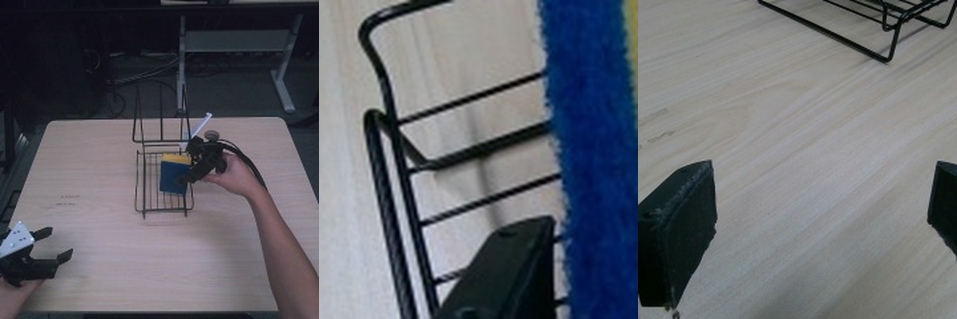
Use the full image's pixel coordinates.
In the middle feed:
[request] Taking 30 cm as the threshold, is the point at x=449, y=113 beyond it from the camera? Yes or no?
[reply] no
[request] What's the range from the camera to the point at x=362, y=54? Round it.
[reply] The point at x=362, y=54 is at a depth of 26 cm.
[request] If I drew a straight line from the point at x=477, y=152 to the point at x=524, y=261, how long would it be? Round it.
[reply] The distance from the point at x=477, y=152 to the point at x=524, y=261 is 14 cm.
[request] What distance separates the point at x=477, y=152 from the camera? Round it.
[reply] From where the picture was taken, the point at x=477, y=152 is about 23 cm away.
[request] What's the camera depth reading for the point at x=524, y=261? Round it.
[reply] The point at x=524, y=261 lies at roughly 9 cm from the camera.
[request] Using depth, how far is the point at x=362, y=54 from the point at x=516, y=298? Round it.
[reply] A straight line from the point at x=362, y=54 to the point at x=516, y=298 would be 20 cm long.
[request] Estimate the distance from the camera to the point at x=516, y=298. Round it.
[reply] The camera is separated from the point at x=516, y=298 by 8 cm.
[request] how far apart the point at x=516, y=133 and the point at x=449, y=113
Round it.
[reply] Measured point to point, the point at x=516, y=133 and the point at x=449, y=113 are 3 cm apart.
